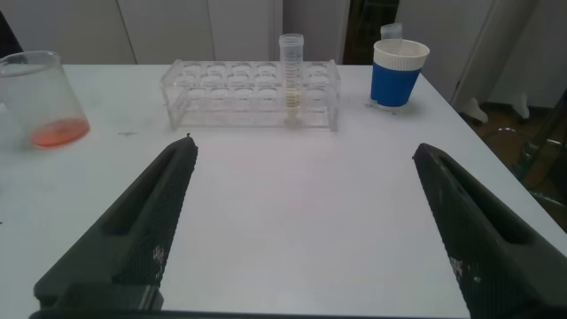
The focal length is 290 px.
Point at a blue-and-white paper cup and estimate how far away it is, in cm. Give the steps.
Pixel: (392, 93)
Edges: (397, 106), (402, 39)
Span in pixels = sqrt((402 - 397)^2 + (106 - 39)^2) = 67 px
Actual span: about 10.1 cm
Distance from the camera = focal length * actual span / span in pixels = 290 * 10.1 / 67 = 43.7 cm
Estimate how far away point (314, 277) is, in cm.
24.4
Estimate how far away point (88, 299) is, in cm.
6.1
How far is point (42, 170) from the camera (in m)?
0.353
